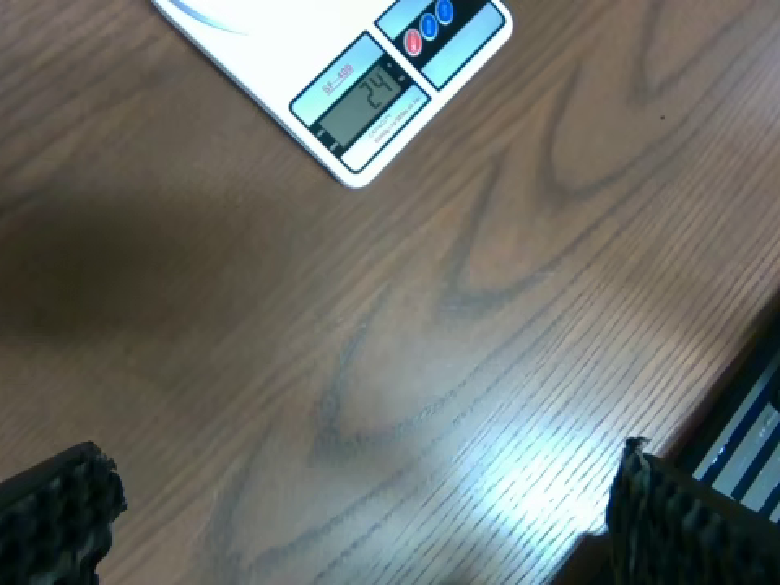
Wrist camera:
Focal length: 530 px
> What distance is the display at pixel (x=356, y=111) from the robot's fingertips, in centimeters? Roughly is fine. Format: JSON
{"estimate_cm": 25}
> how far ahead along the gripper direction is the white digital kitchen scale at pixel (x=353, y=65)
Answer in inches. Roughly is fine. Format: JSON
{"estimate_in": 10}
